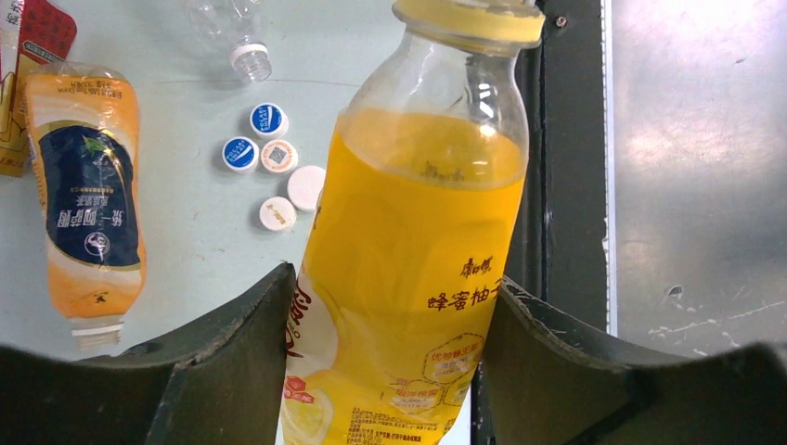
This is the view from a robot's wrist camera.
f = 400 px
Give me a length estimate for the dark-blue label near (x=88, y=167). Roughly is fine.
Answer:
10 cm
